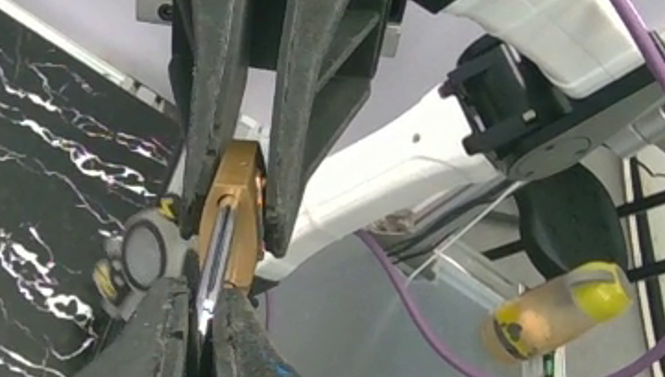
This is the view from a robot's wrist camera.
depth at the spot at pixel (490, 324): 100.6 centimeters.
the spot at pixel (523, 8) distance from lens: 41.7 centimeters.
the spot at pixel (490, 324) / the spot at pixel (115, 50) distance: 55.2 centimeters.
